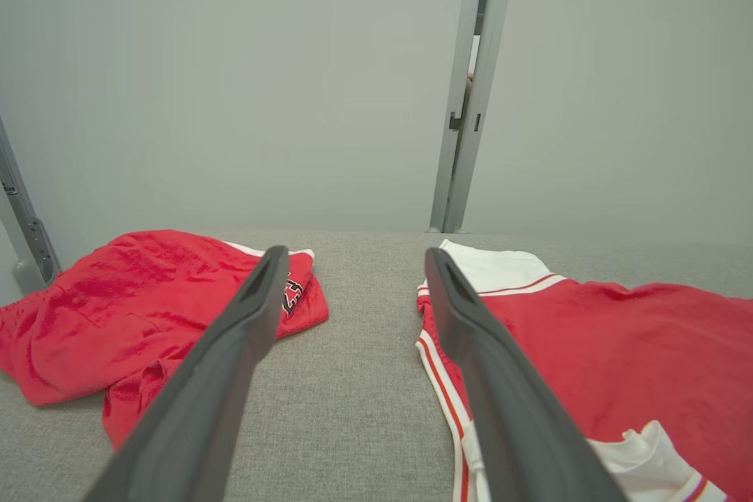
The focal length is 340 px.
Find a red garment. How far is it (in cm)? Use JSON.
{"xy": [100, 333], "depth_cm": 25.4}
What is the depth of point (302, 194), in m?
0.78
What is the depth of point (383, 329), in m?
0.30
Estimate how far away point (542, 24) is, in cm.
61.5
